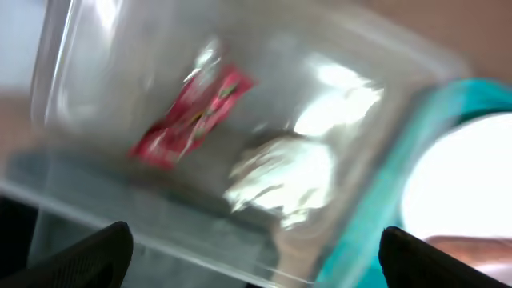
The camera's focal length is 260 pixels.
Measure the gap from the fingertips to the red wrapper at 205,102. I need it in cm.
15.2 cm.
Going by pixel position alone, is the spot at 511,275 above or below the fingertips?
Below.
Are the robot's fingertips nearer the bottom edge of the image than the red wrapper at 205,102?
Yes.
